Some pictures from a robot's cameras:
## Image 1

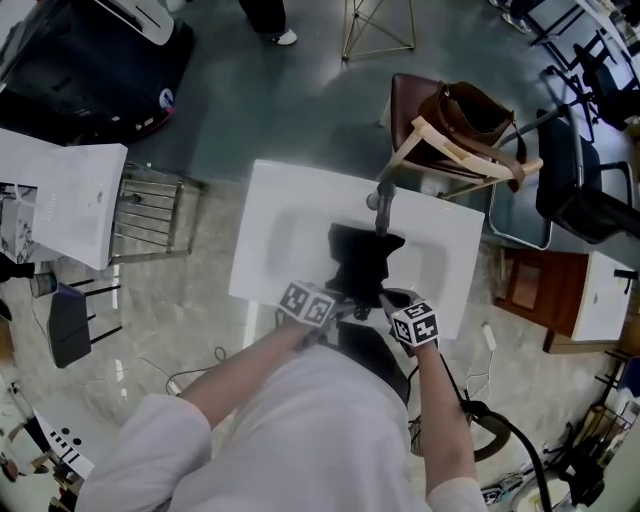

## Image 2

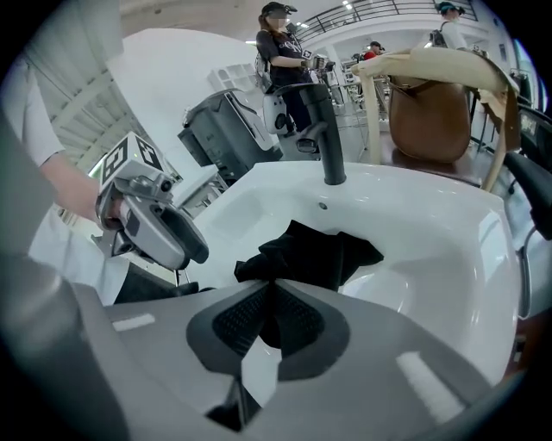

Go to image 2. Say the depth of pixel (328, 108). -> around 16.7 cm
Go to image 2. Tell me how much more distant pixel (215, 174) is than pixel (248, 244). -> around 57.9 cm
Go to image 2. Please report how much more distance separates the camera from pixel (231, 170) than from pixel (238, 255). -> around 108.4 cm
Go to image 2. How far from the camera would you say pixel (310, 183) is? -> around 29.0 cm
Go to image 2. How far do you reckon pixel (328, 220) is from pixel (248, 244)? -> around 24.9 cm
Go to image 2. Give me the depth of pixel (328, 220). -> around 27.1 cm
